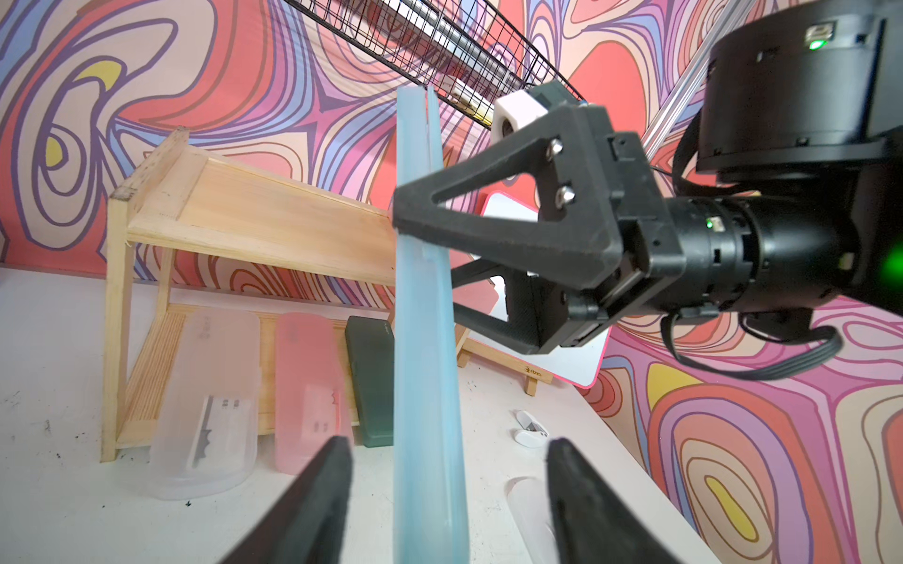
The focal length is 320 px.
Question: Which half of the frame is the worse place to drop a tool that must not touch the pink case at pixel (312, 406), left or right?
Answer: Left

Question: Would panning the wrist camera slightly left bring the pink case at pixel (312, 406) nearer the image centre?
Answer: Yes

